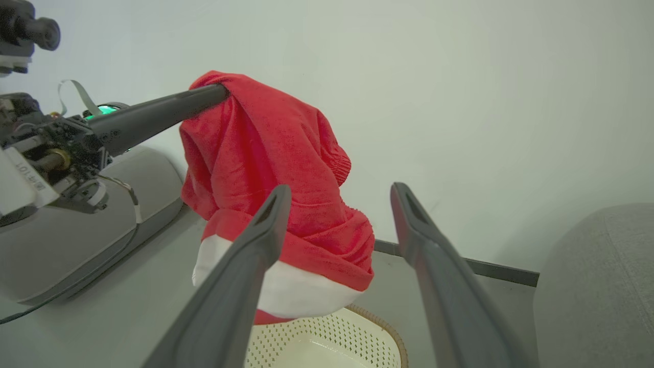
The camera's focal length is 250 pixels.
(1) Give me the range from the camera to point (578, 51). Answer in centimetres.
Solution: Around 35.1 centimetres
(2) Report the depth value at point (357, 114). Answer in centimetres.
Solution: Around 56.2 centimetres
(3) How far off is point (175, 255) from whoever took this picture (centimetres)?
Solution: Around 90.3 centimetres
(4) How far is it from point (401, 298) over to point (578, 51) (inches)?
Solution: Around 23.3 inches
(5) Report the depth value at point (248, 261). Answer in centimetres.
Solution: Around 7.5 centimetres
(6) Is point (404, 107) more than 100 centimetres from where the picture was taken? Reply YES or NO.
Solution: NO
